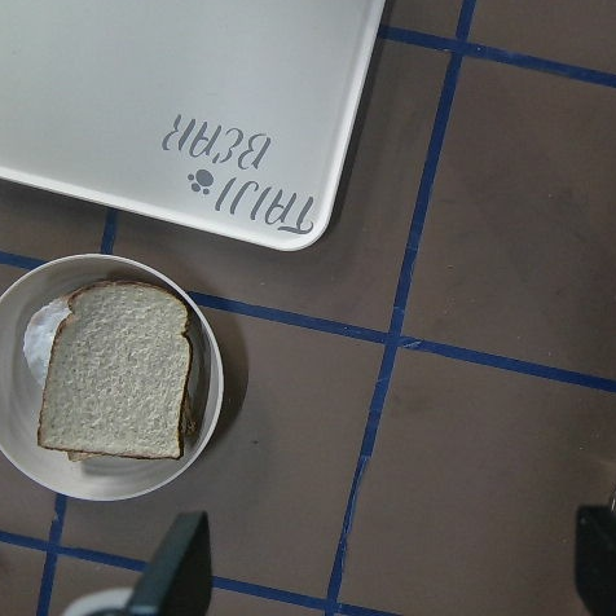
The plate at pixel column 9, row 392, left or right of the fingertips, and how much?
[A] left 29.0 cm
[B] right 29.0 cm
[A]
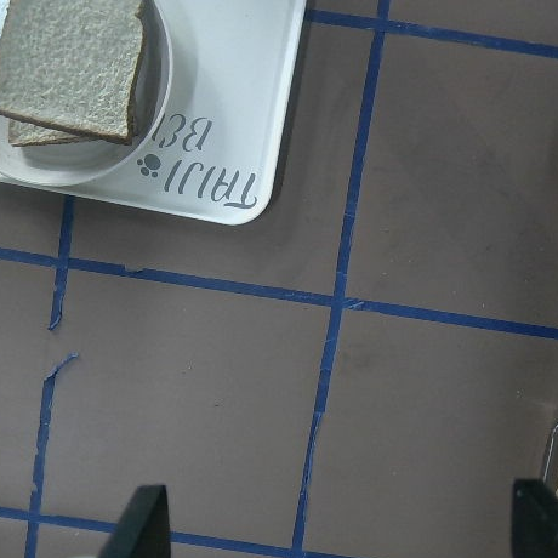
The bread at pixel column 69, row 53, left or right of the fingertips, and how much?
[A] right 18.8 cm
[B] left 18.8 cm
[B]
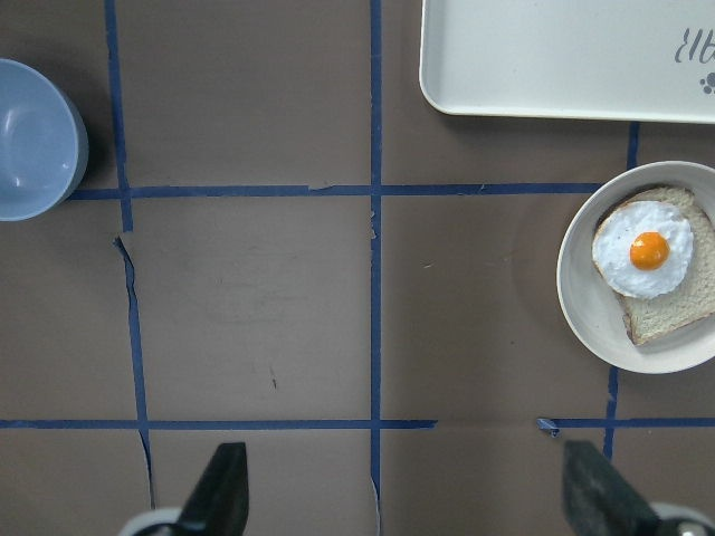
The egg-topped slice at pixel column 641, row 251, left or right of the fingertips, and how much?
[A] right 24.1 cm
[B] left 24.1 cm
[A]
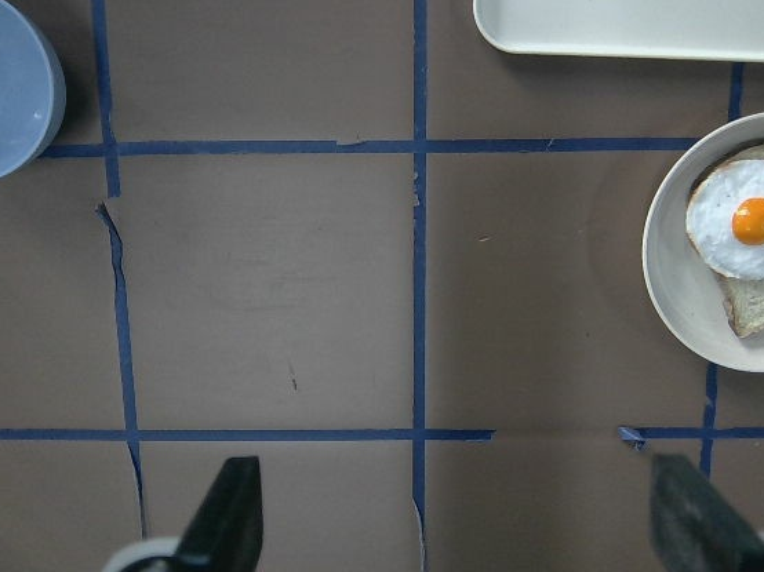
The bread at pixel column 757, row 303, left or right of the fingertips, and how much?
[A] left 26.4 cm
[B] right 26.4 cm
[B]
